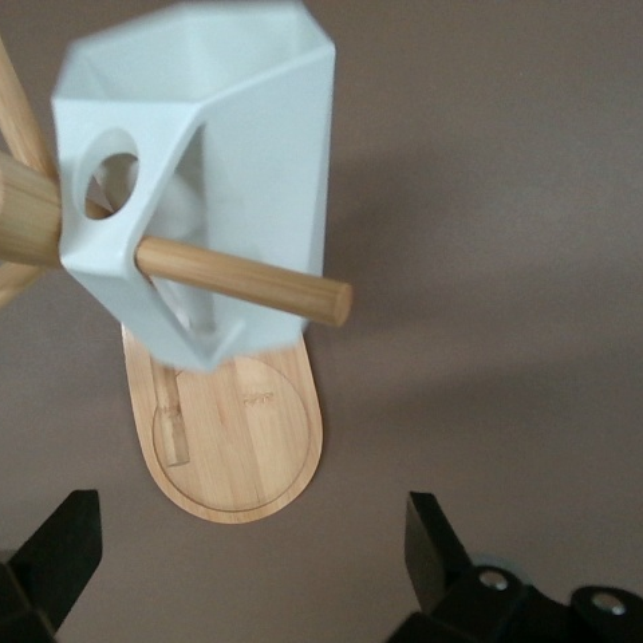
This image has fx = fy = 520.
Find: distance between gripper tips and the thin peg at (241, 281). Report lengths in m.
0.087

